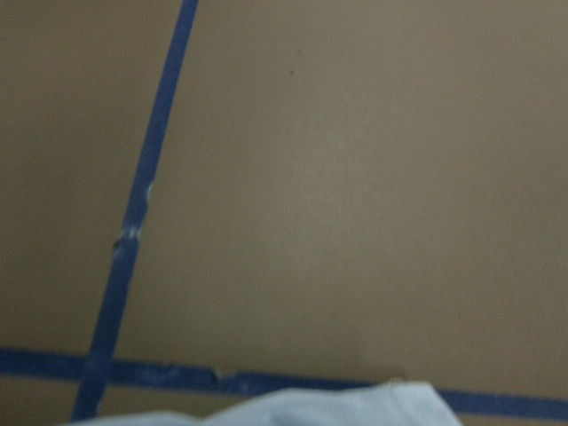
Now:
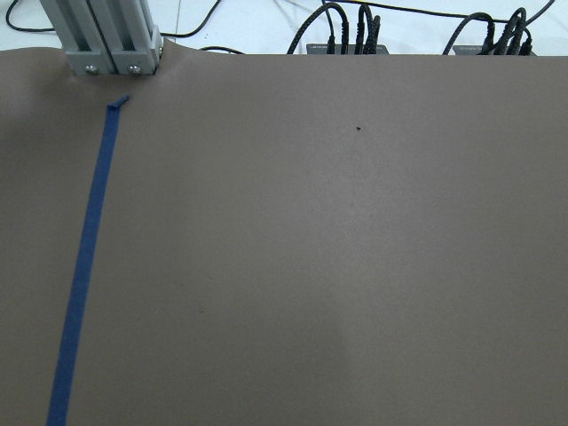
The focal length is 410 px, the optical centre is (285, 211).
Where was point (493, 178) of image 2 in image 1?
[536, 49]
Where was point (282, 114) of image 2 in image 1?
out of view
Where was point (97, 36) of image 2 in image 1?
out of view
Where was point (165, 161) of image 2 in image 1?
out of view
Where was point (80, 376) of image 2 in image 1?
[179, 96]
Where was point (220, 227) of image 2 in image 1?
[307, 23]
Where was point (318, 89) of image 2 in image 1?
out of view
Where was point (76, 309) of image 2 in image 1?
[176, 49]
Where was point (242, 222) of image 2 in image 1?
[327, 24]
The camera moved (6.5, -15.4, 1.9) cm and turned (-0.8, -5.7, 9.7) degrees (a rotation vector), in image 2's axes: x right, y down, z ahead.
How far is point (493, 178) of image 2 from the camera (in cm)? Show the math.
Same point in image 1: (536, 49)
Lens distortion: small
Without the rotation = (536, 49) rotated by (0.8, 5.7, -9.7) degrees = (563, -15)
Disparity in y = -15 − 178 = -193 px
Pixels from centre = -15 − 211 = -226 px
Depth = (focal length × move down − pixels from centre × move ahead) ÷ disparity = (410 × (-15.4) − (-226) × 1.9) ÷ (-193) = (-6314 − (-429.4)) ÷ (-193) = -5884.6 ÷ (-193) = 30.5 cm
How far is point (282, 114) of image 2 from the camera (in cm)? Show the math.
Same point in image 1: out of view, so can't triangulate
Estimated depth ≈ 31.9 cm
